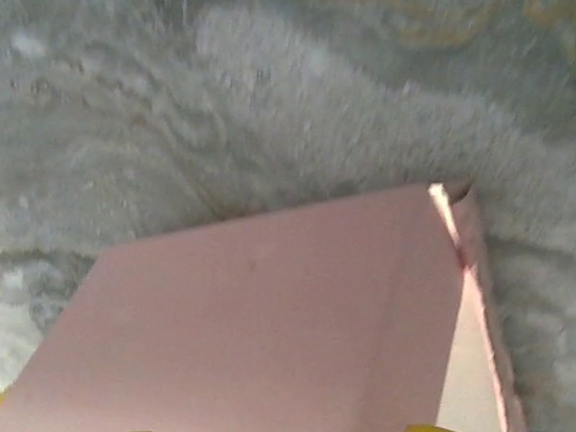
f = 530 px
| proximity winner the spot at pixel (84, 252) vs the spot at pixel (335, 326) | the spot at pixel (335, 326) |
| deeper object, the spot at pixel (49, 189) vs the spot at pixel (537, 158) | the spot at pixel (49, 189) |
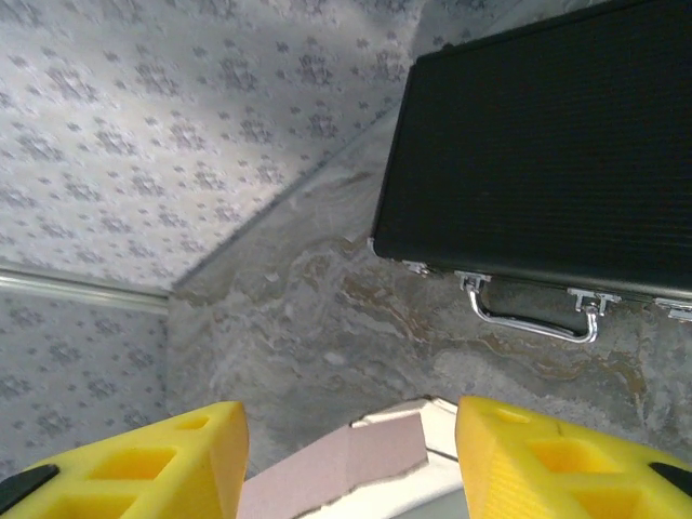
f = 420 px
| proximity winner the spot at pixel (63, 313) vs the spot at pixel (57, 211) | the spot at pixel (57, 211) |
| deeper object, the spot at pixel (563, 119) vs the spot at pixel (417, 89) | the spot at pixel (417, 89) |
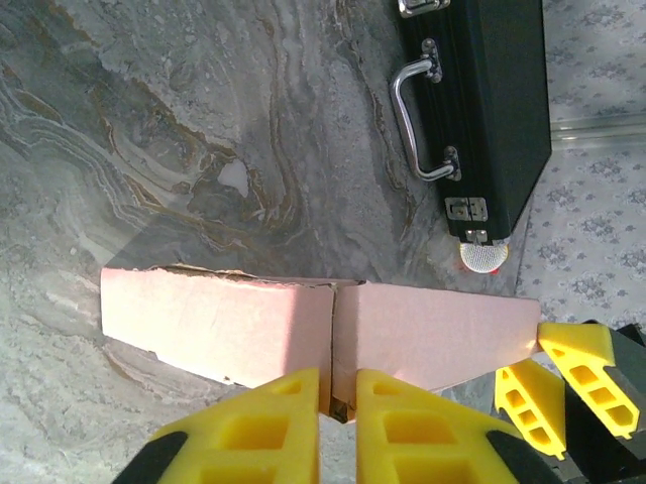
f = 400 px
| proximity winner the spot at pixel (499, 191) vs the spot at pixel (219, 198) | the spot at pixel (219, 198) |
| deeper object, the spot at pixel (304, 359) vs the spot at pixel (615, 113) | the spot at pixel (615, 113) |
